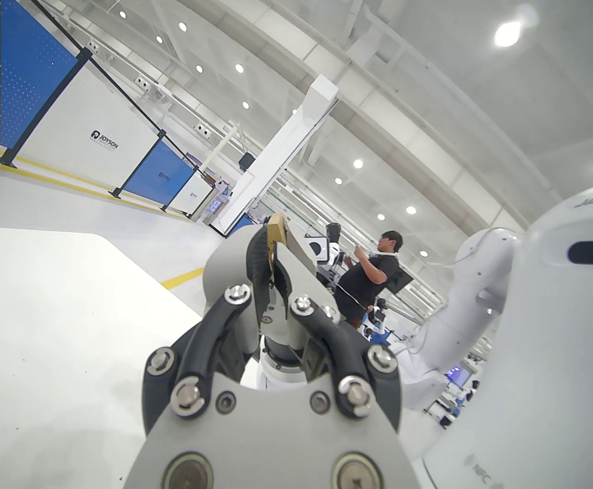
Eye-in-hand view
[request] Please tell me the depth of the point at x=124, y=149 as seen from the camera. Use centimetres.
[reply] ~271.7 cm.
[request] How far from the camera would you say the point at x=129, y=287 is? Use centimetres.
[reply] ~50.0 cm.
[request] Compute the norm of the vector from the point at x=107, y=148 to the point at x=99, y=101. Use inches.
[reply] ~23.5 in.
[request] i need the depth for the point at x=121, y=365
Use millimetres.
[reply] ~328 mm.
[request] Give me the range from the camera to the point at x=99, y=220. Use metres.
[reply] ~2.098 m.
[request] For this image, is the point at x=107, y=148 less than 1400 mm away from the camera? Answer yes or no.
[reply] No.
